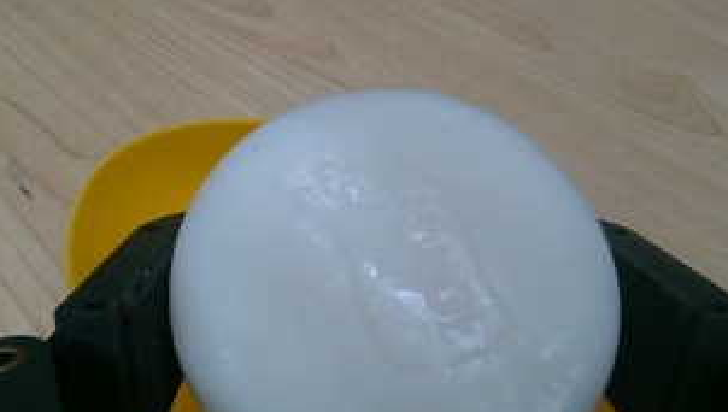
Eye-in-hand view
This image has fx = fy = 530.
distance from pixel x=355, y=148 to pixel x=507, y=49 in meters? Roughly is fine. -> ~0.16 m
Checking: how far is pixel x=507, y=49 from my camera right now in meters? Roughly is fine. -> ~0.21 m
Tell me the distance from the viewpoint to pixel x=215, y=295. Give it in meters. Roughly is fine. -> ~0.06 m
